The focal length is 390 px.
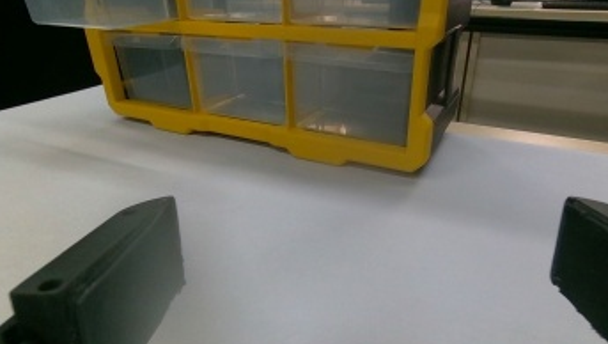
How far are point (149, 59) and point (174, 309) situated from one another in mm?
325

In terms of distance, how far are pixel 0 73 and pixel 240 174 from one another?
923mm

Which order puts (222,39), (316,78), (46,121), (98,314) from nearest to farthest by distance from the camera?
(98,314), (316,78), (222,39), (46,121)

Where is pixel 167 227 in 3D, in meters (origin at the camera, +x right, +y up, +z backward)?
(-0.030, -0.012, -0.087)

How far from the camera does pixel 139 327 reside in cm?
7.6

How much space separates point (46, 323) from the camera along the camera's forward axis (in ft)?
0.193

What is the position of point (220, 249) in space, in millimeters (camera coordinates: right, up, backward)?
(-53, -50, -251)

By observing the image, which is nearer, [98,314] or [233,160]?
[98,314]

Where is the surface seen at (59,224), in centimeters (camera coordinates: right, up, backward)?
(-17.4, -3.8, -28.6)

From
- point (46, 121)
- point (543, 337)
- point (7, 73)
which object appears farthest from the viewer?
point (7, 73)

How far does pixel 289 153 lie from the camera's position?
1.251 feet

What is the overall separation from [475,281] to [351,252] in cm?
7.5

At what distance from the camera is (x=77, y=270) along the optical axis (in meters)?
0.064

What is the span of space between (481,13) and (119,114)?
1219 mm

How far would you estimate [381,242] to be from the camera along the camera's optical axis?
0.250 meters

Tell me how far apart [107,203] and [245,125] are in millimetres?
148

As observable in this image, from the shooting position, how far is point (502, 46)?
131.9 centimetres

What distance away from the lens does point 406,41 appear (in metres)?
0.286

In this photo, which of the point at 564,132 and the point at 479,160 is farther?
the point at 564,132

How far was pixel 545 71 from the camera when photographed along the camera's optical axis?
1283 millimetres

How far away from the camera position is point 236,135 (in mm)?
409

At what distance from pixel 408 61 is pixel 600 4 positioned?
55.00 inches
